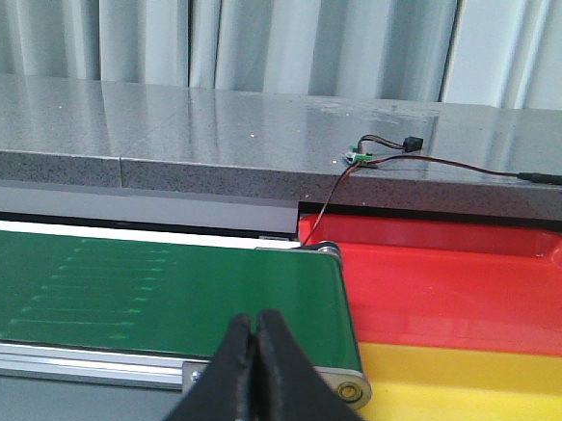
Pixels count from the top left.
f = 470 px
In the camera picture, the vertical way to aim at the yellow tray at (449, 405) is down.
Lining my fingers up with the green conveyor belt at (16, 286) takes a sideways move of 17.9 centimeters to the left.
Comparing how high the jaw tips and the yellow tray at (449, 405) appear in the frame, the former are higher.
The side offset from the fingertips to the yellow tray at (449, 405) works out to 14.6 centimeters to the right.
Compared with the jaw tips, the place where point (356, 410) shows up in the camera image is lower.
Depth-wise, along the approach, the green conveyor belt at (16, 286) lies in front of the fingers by 21.8 centimeters.
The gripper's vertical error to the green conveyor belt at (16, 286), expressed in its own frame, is 10.1 centimeters down.
